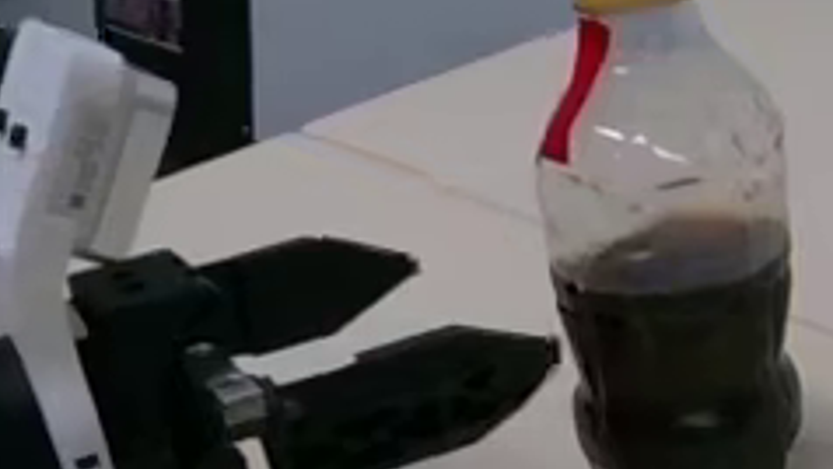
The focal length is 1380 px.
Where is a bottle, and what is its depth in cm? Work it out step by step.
Position in the image: (659, 148)
Opposite edges: (544, 215), (785, 200)
Size in pixels = sqrt((785 - 544)^2 + (215 - 200)^2) = 241 px
Real size ≈ 5.9 cm
Distance = focal length * real size / size in pixels = 1380 * 5.9 / 241 = 33.8 cm
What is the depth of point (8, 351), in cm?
30.9
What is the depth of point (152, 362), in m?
0.314
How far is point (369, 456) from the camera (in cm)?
32.7
